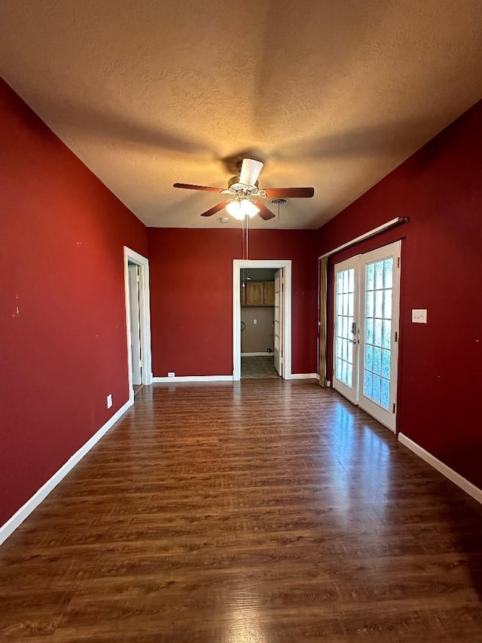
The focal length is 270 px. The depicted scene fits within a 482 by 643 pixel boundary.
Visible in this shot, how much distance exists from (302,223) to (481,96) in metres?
2.74

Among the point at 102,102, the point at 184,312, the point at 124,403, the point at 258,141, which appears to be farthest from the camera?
the point at 184,312

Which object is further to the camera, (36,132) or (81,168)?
(81,168)

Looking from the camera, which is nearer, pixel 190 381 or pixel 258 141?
pixel 258 141

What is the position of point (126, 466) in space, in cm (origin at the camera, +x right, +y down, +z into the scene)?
(-100, 125, 231)

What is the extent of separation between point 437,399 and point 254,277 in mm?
5259

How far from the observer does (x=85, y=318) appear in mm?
2539

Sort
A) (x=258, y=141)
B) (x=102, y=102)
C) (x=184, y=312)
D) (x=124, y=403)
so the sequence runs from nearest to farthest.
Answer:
(x=102, y=102)
(x=258, y=141)
(x=124, y=403)
(x=184, y=312)

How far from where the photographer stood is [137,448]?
102 inches

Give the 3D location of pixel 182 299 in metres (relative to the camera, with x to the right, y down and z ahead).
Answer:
(-1.04, -0.39, 4.73)

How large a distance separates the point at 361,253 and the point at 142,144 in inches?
107

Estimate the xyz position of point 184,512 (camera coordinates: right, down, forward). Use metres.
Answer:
(-0.38, 1.28, 1.78)

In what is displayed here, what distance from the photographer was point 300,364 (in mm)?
4980

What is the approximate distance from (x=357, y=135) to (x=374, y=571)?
9.53ft

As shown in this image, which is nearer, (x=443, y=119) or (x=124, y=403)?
(x=443, y=119)

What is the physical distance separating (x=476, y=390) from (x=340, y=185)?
7.88 feet

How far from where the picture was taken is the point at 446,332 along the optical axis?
2.14m

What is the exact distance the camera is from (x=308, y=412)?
3.42 m

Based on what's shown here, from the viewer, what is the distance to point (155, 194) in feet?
10.5

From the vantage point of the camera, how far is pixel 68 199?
2268 millimetres

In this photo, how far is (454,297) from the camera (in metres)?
2.05

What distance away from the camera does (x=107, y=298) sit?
301 centimetres

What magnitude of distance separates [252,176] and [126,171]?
51.1 inches
